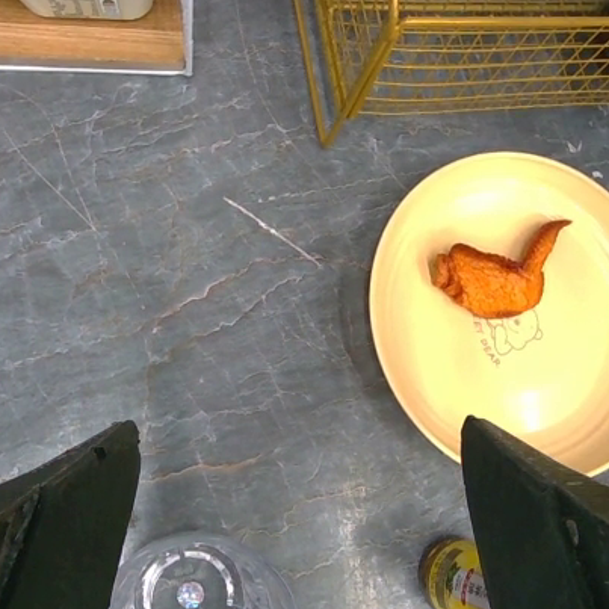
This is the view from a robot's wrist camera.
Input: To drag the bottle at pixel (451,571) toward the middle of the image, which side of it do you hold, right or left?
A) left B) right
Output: A
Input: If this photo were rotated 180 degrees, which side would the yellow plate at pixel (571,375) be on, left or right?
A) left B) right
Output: A
